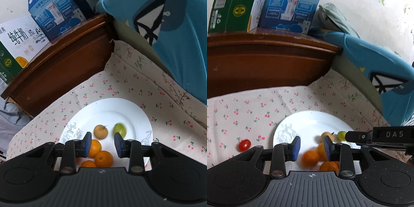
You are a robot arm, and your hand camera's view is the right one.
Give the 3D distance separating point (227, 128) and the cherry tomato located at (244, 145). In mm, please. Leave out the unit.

67

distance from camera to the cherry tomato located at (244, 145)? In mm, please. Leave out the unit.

179

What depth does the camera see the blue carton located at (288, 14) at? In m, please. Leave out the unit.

0.418

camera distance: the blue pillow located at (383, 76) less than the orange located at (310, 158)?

no

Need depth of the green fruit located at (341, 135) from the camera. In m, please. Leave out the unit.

0.251

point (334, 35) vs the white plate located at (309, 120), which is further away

point (334, 35)

